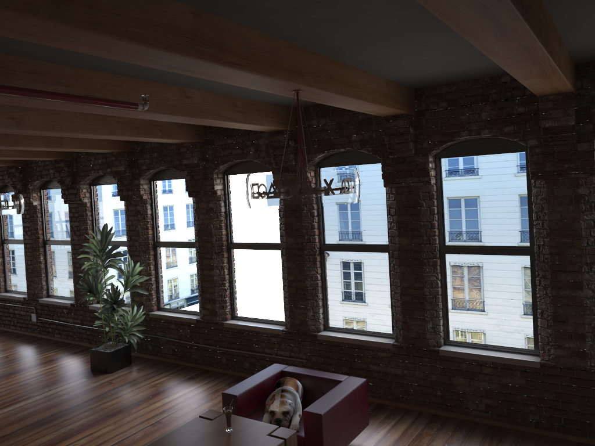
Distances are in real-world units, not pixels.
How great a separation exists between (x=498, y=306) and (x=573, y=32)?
2.76m

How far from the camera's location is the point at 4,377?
725cm

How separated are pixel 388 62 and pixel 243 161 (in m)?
3.10

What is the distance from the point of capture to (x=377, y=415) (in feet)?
17.8

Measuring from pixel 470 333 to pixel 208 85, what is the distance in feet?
11.8

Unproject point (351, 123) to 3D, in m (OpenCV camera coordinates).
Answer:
(0.60, -0.84, 5.71)

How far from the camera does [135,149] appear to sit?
7664 millimetres

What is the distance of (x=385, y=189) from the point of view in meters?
5.78

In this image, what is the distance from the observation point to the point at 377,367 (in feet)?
18.8

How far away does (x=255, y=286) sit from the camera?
22.4 feet

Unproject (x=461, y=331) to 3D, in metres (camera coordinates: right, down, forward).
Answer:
(1.71, 1.39, 5.37)

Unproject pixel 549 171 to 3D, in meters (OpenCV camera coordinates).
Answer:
(2.30, -0.25, 4.70)

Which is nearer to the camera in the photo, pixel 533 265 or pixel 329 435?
pixel 329 435

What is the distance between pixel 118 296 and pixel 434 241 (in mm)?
4494

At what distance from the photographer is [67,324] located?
8885mm

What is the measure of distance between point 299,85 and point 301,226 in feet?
9.67

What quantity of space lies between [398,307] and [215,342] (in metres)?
2.76

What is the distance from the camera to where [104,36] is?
2.18 meters

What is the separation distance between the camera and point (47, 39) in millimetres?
2176

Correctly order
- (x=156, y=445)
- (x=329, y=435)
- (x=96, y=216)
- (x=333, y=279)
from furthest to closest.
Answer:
1. (x=96, y=216)
2. (x=333, y=279)
3. (x=329, y=435)
4. (x=156, y=445)

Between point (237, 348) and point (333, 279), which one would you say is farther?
point (237, 348)

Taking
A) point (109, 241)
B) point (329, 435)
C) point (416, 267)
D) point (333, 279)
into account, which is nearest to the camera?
point (329, 435)

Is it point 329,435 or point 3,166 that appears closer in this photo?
point 329,435
